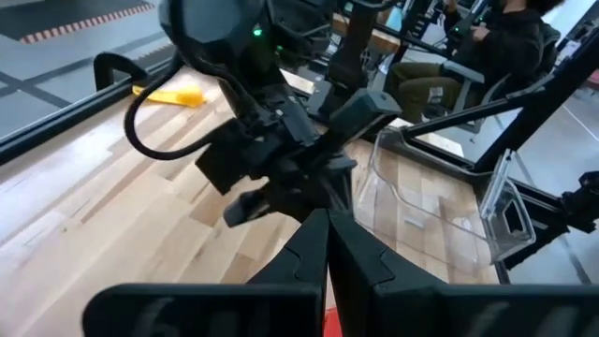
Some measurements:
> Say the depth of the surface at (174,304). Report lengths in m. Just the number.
0.035
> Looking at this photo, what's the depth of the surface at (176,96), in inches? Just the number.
23.5
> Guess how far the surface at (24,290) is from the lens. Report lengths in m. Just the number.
0.296
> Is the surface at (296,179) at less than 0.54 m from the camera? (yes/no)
Yes.
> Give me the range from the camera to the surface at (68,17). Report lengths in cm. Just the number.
251.4
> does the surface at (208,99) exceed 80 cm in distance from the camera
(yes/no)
No.
